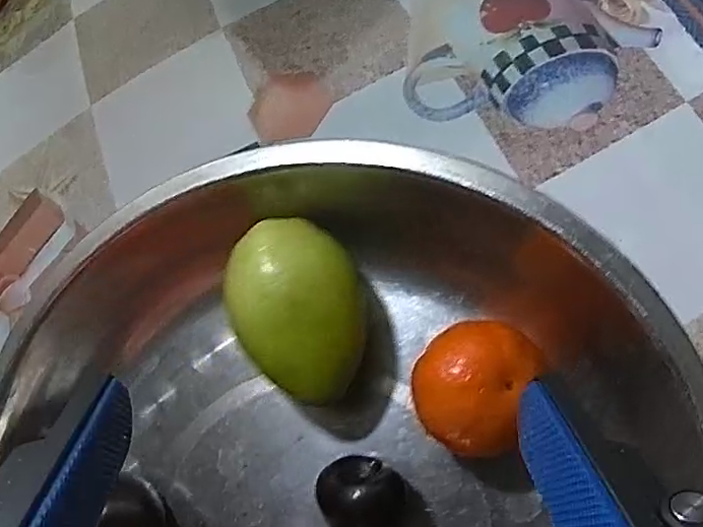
the near-black plum at x=361, y=501 to the green fruit at x=295, y=308 dist:
55 millimeters
width of the green fruit:
50 millimeters
more distant of the green fruit / the bowl:
the green fruit
